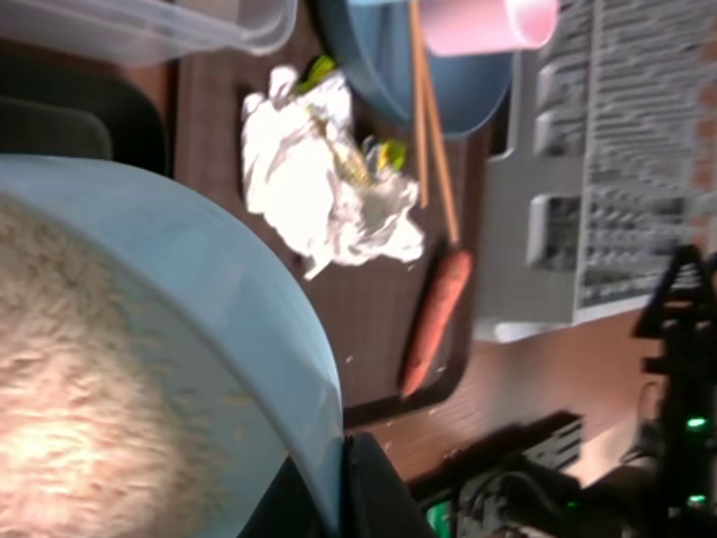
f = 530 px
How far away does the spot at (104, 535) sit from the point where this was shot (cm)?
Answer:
13.3
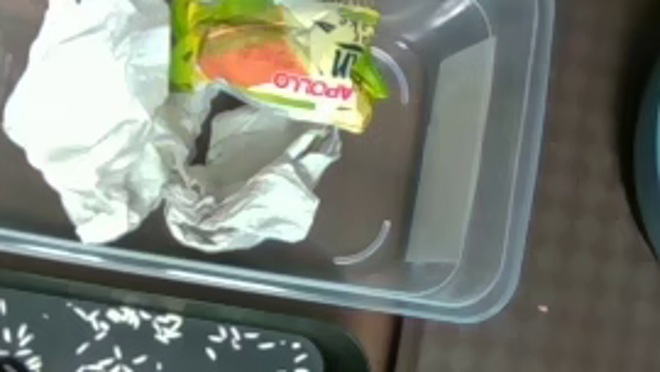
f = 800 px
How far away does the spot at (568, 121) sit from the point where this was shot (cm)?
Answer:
38.7
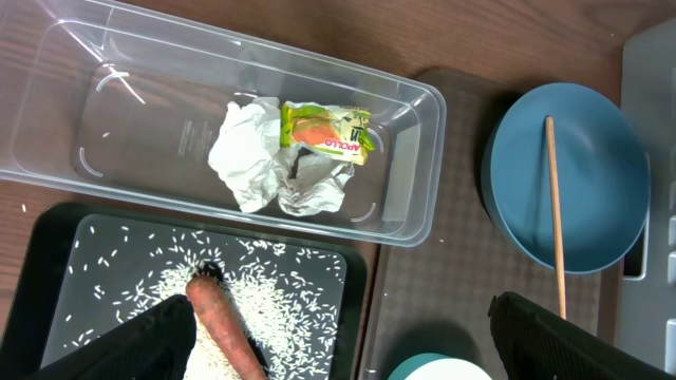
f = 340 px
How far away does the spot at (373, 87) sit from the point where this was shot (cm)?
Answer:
28.8
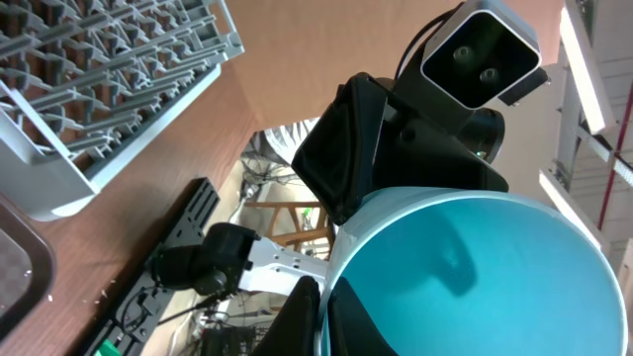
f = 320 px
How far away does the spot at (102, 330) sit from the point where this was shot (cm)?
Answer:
38.4
